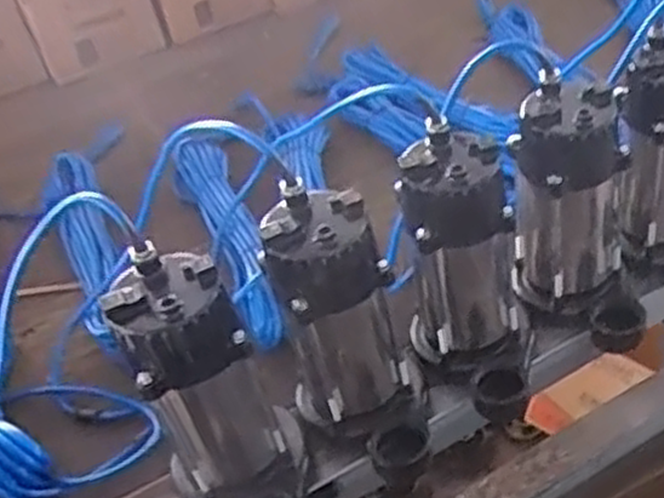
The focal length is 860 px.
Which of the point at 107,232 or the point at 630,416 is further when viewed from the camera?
the point at 107,232

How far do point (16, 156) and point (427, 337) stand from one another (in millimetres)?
797

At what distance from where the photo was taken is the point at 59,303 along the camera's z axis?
1.029 metres

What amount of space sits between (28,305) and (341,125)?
424 mm

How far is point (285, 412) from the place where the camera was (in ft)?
2.697

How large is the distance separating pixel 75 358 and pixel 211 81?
561 mm

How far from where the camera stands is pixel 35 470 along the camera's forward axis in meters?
0.807

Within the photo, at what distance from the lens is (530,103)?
2.557 ft

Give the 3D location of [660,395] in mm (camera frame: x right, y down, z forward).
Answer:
(318, 141, 794)

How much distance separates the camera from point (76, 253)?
994 mm

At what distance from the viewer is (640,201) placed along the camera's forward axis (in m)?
0.841

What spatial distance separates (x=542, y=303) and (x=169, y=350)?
0.398 meters

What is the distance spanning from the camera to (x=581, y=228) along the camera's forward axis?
82.2 cm

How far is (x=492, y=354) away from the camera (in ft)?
2.677

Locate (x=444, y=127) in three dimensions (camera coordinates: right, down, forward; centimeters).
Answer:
(9.7, -10.3, 74.2)

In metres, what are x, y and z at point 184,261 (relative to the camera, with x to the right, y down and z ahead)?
(-0.109, 0.010, 0.682)

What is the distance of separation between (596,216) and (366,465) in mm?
327

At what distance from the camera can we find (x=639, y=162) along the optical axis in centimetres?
81.6
